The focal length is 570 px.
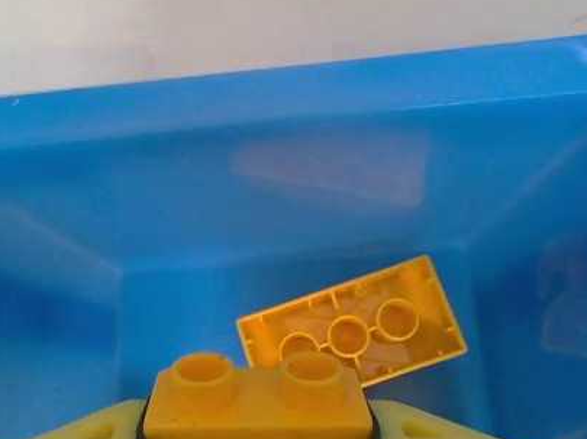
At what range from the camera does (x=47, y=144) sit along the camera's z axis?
0.103 metres

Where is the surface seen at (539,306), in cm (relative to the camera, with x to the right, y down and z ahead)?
(6.2, 2.2, 14.9)

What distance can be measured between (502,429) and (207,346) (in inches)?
3.85

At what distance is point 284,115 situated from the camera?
0.103m

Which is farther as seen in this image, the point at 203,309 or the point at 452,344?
the point at 203,309

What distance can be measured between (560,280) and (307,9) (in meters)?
0.153

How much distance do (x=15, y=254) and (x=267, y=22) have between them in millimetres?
149

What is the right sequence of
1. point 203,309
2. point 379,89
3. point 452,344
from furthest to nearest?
1. point 203,309
2. point 452,344
3. point 379,89

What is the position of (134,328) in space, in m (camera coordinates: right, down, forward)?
(-0.057, 0.039, 0.199)

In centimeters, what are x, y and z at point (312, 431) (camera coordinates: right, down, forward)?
(0.2, 2.8, 7.4)

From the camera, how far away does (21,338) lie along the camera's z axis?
5.34 inches

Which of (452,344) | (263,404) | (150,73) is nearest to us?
(263,404)

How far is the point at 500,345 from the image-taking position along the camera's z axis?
0.579ft

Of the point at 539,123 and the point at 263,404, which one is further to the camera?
the point at 539,123

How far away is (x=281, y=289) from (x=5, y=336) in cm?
9.5

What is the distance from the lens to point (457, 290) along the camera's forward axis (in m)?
0.199

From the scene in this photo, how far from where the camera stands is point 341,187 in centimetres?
13.6

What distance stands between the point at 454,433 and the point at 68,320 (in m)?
0.121

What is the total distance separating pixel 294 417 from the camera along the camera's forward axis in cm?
7.6

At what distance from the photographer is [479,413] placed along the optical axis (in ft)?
0.620

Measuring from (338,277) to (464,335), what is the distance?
46 millimetres

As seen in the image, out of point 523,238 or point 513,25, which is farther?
point 513,25

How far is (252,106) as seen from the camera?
10.3 centimetres
